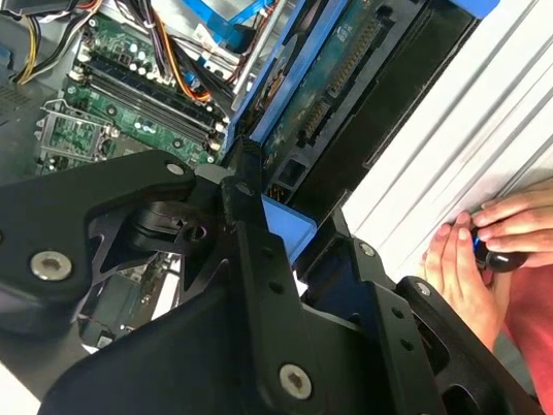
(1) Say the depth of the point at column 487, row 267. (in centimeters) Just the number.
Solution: 49.1
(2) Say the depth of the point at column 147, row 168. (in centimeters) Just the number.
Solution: 10.4
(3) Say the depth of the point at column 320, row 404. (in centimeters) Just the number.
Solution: 6.5
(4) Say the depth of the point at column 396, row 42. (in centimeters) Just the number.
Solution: 11.1
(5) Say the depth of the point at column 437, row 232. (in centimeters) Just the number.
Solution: 50.9
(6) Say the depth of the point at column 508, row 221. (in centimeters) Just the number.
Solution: 45.6
